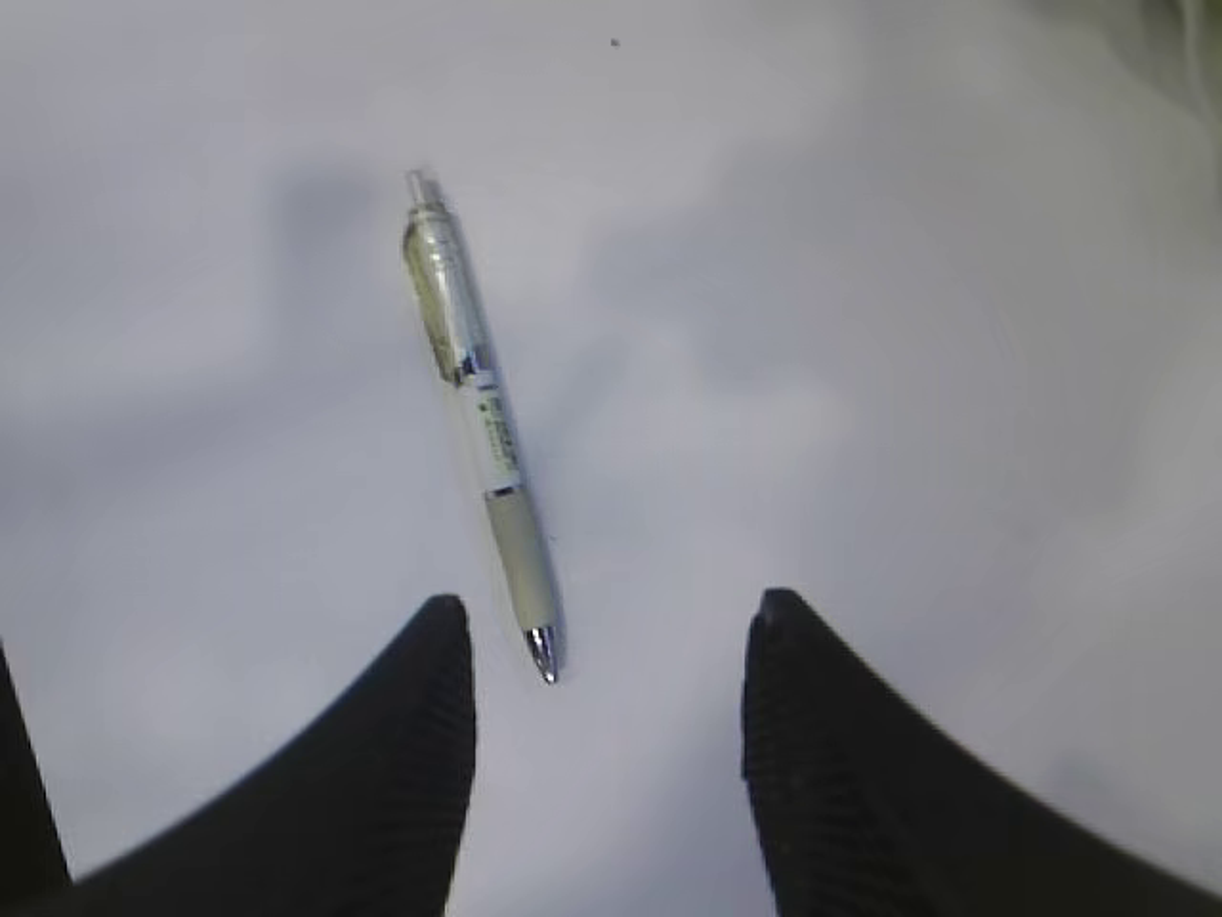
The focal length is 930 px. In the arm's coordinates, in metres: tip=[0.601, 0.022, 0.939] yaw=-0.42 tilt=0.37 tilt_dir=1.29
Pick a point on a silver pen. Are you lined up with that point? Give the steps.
Silver pen: pixel (434, 256)
Spot straight below the gripper: (624, 478)
Offset right in the image ≈ -0.054 m
Offset up in the image ≈ 0.065 m
Image right, in the arm's axes = (cos(yaw), sin(yaw)) = (cos(-0.42), sin(-0.42)) = (0.913, -0.408)
Image up, in the arm's axes = (-sin(yaw), cos(yaw)) = (0.408, 0.913)
Move = offset right × image right + offset up × image up = -0.054 × (0.913, -0.408) + 0.065 × (0.408, 0.913) = (-0.023, 0.081) m
Goal = tip + move = (0.601, 0.022) + (-0.023, 0.081) = (0.578, 0.103) m
Length of the move = √((-0.023)² + 0.081²) = 0.084 m
Lined up (within 0.02 m)? 0.084 ≥ 0.02, so no
